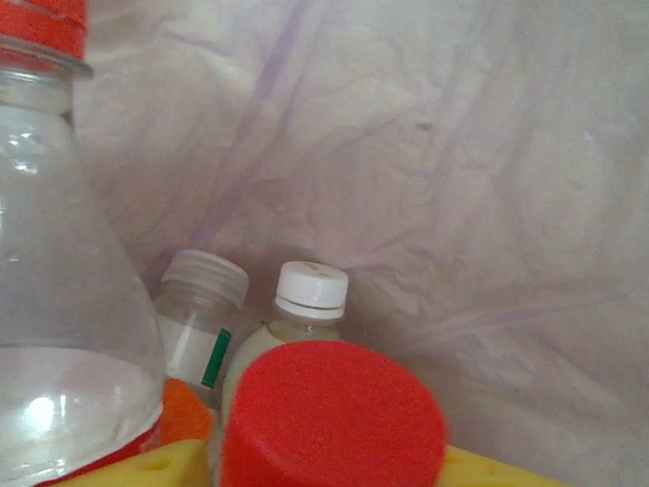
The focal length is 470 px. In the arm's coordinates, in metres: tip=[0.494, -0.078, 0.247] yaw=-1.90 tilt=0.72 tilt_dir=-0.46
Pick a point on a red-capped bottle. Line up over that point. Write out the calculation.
Red-capped bottle: at (328, 426)
Spot straight below the gripper: (297, 461)
Gap right in the image ~ 0.002 m
Gap up in the image ~ 0.008 m
Image right, in the arm's axes = (cos(yaw), sin(yaw)) = (cos(-1.90), sin(-1.90)) = (-0.323, -0.946)
Image up, in the arm's axes = (-sin(yaw), cos(yaw)) = (0.946, -0.323)
Move = gap right * image right + gap up * image up = 0.002 * (-0.323, -0.946) + 0.008 * (0.946, -0.323) = (0.007, -0.004) m
New position = tip + move = (0.494, -0.078) + (0.007, -0.004) = (0.501, -0.082) m
Length of the move = sqrt(0.007**2 + (-0.004)**2) = 0.008 m
Lined up before the move (within 0.02 m)? 0.008 < 0.02, so yes
